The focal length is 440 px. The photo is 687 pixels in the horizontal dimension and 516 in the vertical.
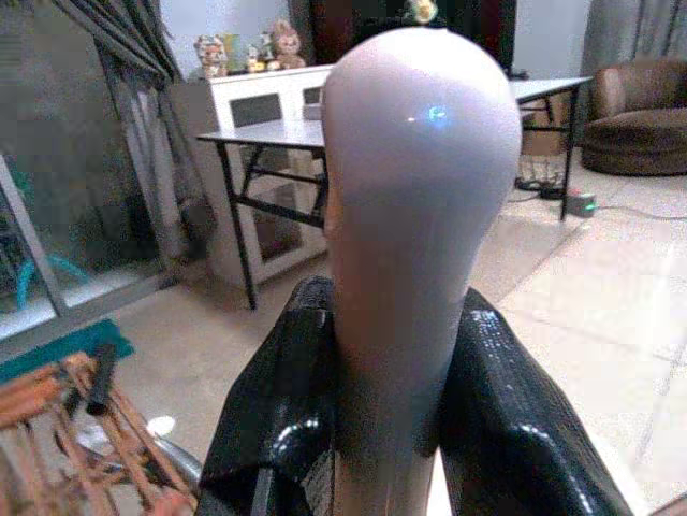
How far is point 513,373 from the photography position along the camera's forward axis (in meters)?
0.062

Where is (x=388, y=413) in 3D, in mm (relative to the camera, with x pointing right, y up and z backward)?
(7, -24, -68)

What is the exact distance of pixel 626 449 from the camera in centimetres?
82.8

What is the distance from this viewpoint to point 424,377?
0.210 ft

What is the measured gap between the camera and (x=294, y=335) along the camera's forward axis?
0.067 meters

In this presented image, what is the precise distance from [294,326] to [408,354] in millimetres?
18

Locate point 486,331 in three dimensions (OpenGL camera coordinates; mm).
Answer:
(23, -12, -70)

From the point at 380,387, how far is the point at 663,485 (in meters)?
0.976

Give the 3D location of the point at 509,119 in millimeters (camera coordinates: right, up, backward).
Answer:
(24, 20, -62)

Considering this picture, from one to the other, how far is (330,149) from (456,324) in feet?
0.104

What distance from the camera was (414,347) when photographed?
0.061m

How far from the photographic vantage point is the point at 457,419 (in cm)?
6.4

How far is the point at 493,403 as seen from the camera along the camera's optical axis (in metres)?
0.058

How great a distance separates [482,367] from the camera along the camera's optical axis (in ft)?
0.208

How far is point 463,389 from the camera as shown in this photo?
0.064 m
